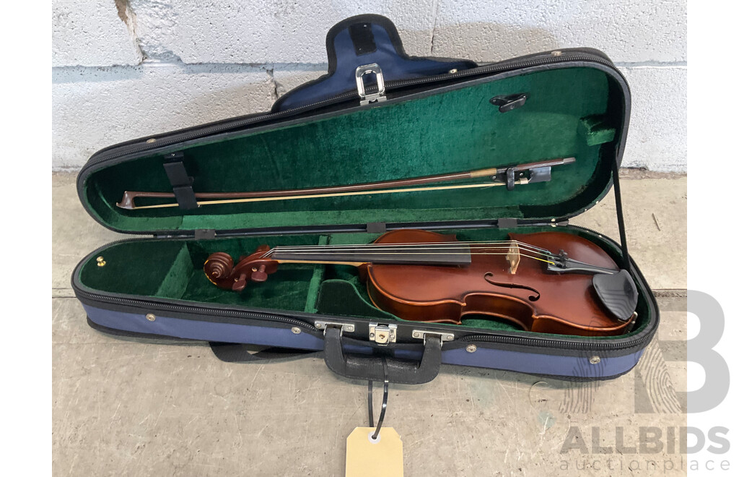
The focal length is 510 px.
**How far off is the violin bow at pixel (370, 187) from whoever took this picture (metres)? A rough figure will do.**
0.70 m

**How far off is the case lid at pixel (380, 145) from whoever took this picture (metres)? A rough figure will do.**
0.67 m

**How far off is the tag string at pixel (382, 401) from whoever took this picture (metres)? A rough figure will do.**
0.61 m

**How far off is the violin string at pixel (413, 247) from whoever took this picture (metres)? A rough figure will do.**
0.67 m

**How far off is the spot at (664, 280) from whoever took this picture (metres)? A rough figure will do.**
0.76 m

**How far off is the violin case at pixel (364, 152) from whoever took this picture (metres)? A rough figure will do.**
0.67 m

